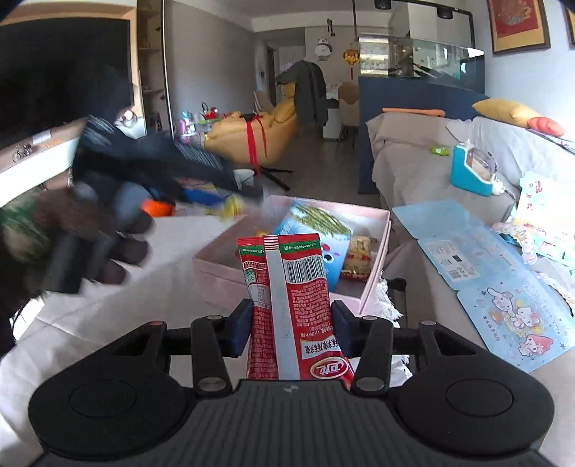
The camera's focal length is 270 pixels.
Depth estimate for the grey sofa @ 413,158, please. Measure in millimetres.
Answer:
1185
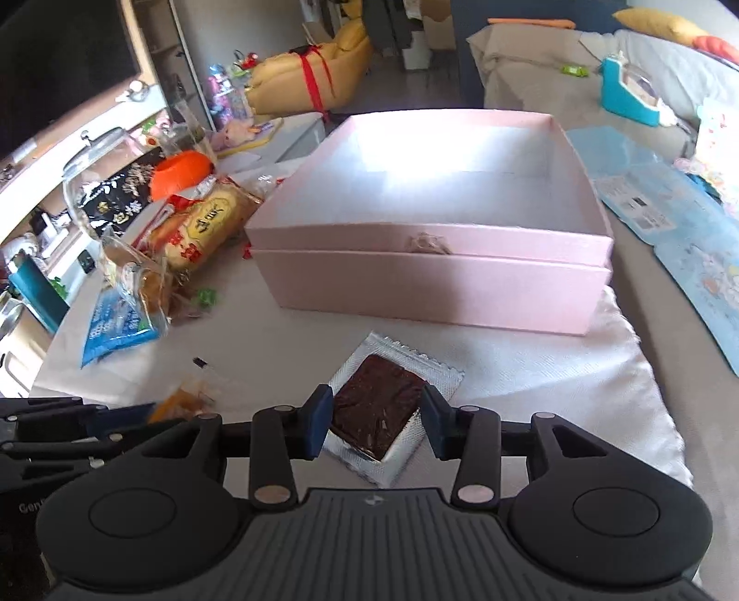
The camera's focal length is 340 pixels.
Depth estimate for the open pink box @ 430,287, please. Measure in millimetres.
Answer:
178
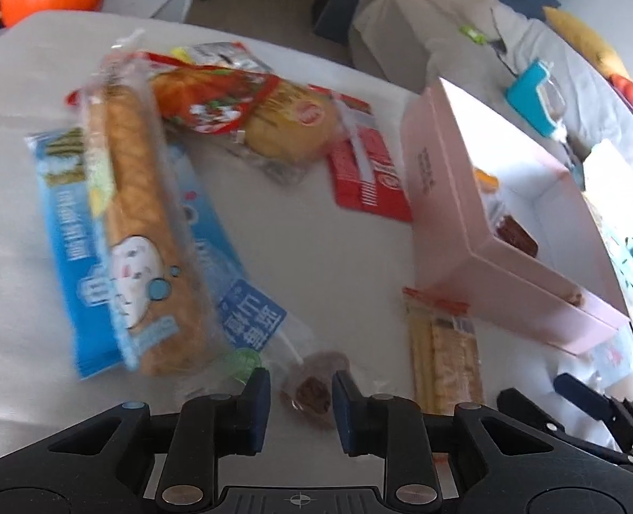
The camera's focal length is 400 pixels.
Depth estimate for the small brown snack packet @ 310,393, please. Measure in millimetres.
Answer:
170
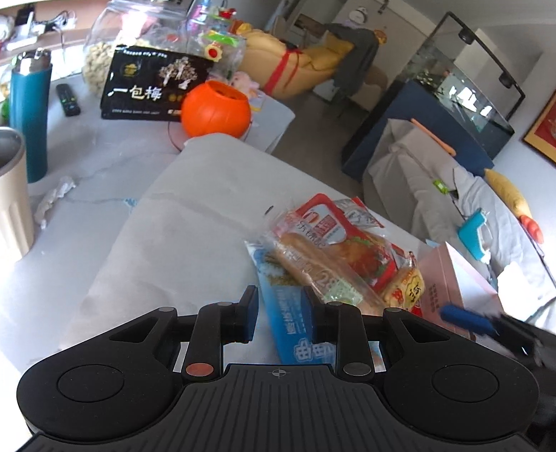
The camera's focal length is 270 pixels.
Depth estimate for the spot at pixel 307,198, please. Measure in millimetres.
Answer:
368
